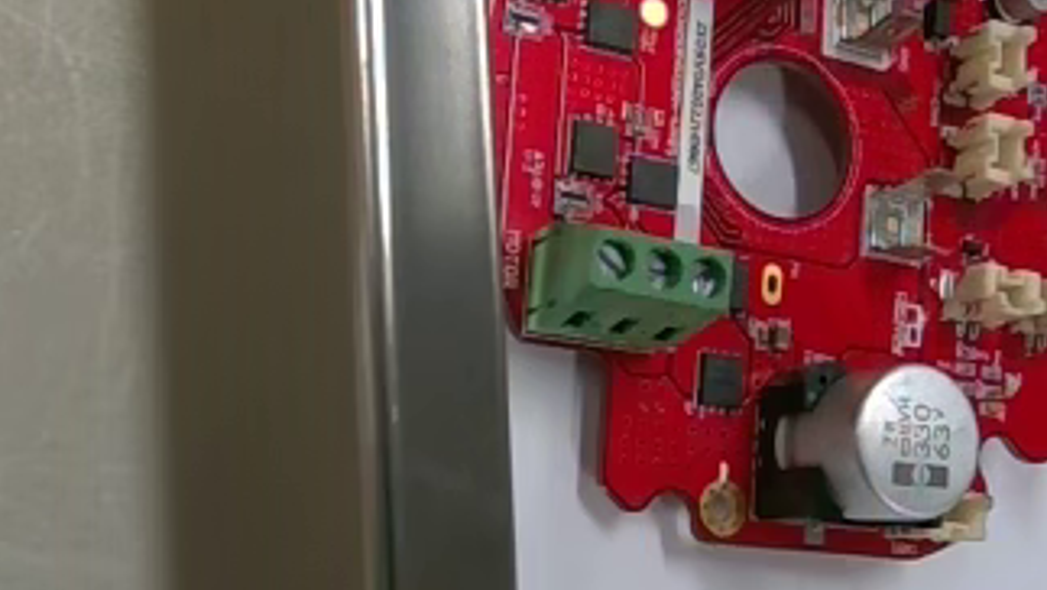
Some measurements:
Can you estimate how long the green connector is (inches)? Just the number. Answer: 0.7
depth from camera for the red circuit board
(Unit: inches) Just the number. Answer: 5.5
